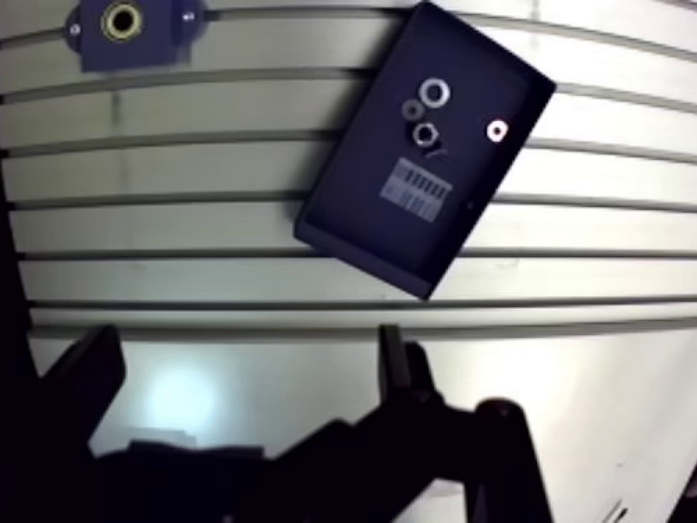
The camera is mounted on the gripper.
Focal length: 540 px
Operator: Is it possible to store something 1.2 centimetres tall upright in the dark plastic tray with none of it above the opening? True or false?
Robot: True
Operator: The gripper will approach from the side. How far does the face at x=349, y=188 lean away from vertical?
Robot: 87 deg
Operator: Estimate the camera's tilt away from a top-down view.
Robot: 19 deg
